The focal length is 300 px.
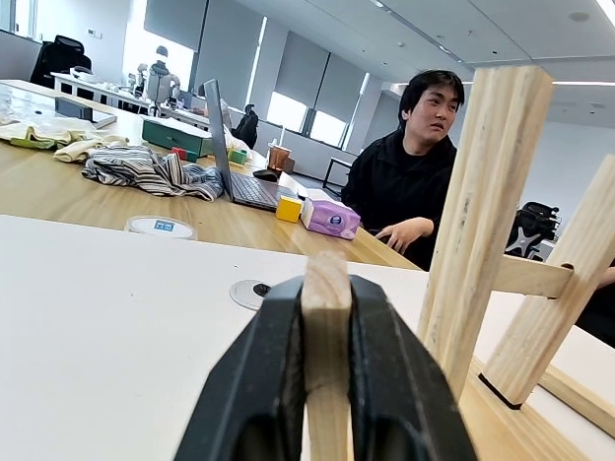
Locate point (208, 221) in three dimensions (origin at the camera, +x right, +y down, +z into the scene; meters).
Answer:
(-0.170, -0.015, 0.523)

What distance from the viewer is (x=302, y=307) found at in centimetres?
7.3

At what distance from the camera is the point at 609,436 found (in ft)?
0.853

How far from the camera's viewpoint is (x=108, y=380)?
0.179 metres

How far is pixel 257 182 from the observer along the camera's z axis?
0.918 meters

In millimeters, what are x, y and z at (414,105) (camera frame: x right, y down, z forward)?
(346, -400, 986)

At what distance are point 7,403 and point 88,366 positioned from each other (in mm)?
40

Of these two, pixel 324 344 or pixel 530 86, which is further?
pixel 530 86

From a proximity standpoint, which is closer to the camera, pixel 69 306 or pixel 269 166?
pixel 69 306

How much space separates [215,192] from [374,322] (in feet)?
2.101

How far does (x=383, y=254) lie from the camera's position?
0.665m

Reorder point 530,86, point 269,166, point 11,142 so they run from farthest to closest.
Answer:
point 269,166, point 11,142, point 530,86

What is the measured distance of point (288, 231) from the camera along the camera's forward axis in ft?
1.982

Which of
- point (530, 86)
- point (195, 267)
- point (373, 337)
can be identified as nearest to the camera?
point (373, 337)

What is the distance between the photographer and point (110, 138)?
724mm

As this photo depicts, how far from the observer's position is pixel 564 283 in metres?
0.221

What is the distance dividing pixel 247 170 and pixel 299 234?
0.579 metres

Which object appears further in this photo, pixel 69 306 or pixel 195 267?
pixel 195 267

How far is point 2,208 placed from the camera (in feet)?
1.138

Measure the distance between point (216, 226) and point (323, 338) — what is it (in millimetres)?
464

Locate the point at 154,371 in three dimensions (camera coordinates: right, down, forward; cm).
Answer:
(-10.1, 9.4, 19.5)

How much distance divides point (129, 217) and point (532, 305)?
48.6 centimetres

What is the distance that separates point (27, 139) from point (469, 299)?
74.3 cm
